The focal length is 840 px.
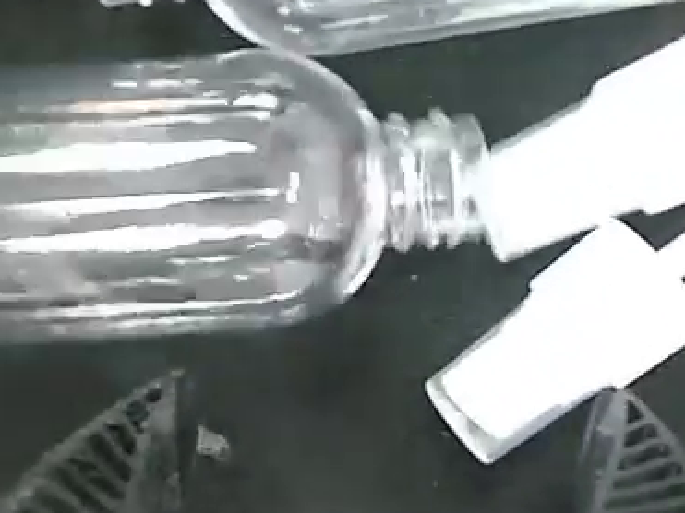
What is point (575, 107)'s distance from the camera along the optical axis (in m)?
0.136

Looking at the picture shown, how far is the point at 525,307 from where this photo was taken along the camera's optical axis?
142mm

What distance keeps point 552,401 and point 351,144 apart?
2.10 inches

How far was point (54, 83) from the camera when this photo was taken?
0.137m

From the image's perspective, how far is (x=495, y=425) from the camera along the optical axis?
0.141 meters

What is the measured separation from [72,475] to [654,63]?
10.1 centimetres

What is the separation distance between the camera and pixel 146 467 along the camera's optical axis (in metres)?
0.107

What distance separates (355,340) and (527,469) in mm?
38

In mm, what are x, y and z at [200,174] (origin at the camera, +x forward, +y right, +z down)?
(130, -22, -13)

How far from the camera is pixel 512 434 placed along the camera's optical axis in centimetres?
14.1

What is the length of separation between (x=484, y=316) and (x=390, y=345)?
0.68 inches

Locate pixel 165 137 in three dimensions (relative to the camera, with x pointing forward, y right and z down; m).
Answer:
(0.130, -0.028, -0.019)

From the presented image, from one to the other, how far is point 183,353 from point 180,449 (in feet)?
0.108

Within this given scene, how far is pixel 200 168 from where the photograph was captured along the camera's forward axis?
130mm

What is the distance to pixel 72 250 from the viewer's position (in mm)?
131

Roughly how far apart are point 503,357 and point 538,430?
0.014m

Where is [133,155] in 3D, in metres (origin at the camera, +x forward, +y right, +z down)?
(0.130, -0.033, -0.016)

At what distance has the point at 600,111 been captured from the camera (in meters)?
0.131
